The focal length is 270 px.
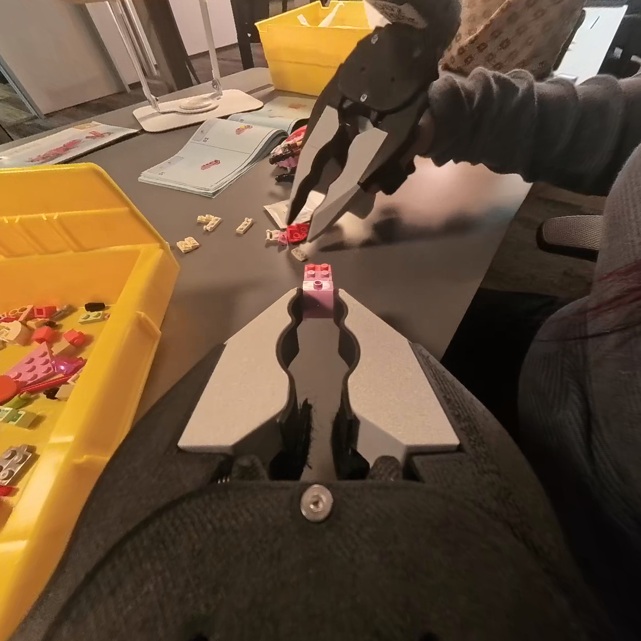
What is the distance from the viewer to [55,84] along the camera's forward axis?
9.008ft

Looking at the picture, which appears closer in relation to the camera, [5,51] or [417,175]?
[417,175]

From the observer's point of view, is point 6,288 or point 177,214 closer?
point 6,288

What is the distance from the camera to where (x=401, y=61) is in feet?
0.637

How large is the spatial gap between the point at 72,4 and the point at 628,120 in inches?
182.84

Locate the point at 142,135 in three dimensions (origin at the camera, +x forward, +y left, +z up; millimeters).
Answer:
(464, 307, 320)

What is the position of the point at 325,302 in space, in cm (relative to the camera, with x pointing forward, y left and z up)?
(13.9, -0.2, 0.9)

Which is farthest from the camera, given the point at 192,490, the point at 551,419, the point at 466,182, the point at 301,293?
the point at 466,182

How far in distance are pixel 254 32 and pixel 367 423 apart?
3.154 m

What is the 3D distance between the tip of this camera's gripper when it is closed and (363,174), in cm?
12.1

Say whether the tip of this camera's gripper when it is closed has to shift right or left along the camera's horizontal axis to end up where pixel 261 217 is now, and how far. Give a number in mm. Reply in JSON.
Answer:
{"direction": "left", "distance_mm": 65}

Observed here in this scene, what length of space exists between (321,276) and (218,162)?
334 millimetres

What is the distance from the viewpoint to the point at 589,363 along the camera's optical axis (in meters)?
0.174

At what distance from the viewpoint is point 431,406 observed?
0.240 feet

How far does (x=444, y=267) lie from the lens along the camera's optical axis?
239 millimetres

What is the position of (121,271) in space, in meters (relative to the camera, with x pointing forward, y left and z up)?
(0.198, 0.146, 0.036)

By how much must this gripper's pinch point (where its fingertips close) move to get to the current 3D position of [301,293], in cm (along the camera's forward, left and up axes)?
(-1.8, 1.0, -0.2)

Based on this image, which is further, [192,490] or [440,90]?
[440,90]

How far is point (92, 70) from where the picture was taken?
115.12 inches

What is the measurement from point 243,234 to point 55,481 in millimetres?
232

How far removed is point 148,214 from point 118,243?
15.3cm

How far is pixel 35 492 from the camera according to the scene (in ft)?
0.326

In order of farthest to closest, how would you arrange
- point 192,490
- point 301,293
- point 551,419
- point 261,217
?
point 261,217 > point 551,419 > point 301,293 > point 192,490

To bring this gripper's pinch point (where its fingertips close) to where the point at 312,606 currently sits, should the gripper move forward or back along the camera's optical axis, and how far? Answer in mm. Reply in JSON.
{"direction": "back", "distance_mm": 113}

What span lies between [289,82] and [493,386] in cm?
68.5

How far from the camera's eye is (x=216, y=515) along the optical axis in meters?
0.048

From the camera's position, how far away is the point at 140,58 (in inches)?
130.33
